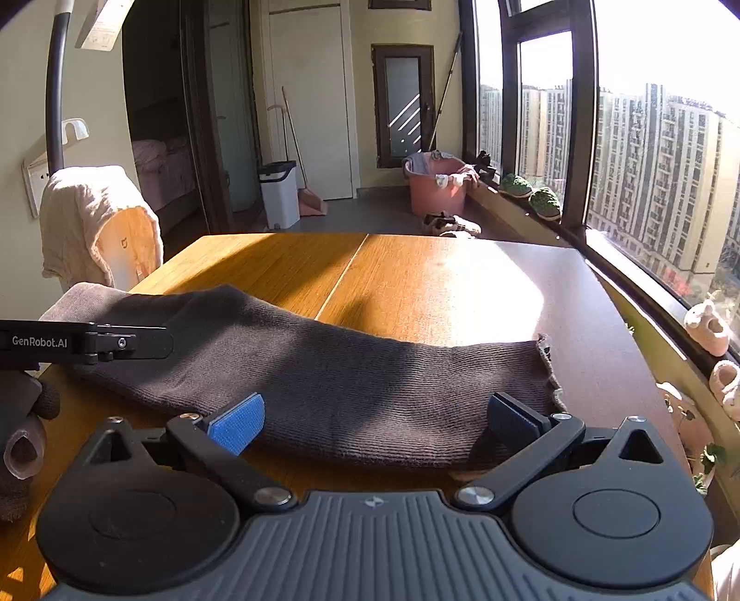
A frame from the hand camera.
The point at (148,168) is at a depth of 1.49 m.
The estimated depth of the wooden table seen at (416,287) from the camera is 0.32 m.
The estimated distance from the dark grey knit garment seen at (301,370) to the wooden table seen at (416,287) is 0.15 m.
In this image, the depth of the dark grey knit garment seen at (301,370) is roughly 0.22 m.
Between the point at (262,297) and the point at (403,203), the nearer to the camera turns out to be the point at (262,297).
